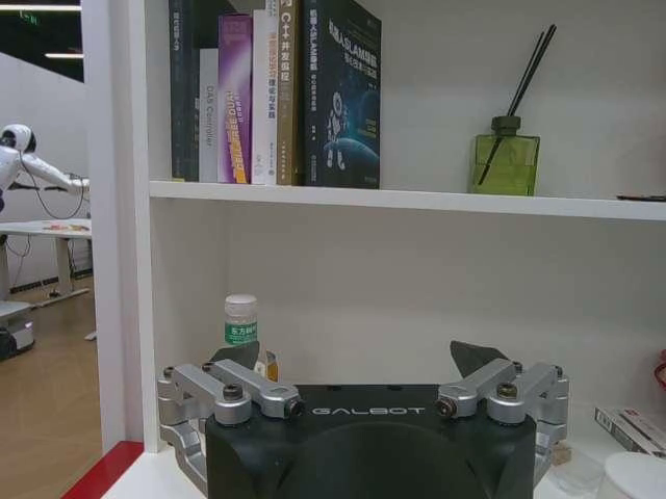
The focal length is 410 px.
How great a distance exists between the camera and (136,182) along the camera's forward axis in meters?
0.398

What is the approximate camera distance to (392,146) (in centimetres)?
63.0

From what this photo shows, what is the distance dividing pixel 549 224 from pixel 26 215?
14.179ft

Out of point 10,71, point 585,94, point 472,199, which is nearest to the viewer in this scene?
point 472,199

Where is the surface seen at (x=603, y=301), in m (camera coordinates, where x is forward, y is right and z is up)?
(0.636, 0.417, -0.072)

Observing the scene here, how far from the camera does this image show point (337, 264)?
67.4 cm

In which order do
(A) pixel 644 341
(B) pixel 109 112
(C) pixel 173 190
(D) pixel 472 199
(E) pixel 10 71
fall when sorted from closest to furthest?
1. (D) pixel 472 199
2. (C) pixel 173 190
3. (A) pixel 644 341
4. (B) pixel 109 112
5. (E) pixel 10 71

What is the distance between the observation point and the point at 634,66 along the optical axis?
1.905ft

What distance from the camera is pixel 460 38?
59.8cm

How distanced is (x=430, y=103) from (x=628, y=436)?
0.542m

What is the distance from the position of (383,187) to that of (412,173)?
0.050 metres

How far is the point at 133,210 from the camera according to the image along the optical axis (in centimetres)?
68.0

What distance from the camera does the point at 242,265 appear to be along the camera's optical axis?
691 millimetres

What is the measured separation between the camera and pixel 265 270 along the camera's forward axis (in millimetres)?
689

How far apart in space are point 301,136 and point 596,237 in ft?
1.562

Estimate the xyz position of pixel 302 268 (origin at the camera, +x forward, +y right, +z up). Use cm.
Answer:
(68.2, -5.6, -2.1)

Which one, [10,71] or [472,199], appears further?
[10,71]

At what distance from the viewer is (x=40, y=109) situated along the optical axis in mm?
3879

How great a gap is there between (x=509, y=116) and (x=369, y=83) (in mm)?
203

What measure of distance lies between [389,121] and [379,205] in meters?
0.253

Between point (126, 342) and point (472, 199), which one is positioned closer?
point (472, 199)

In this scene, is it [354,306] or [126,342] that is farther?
[126,342]

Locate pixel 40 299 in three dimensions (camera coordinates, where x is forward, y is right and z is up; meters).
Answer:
(3.502, -2.558, -0.380)
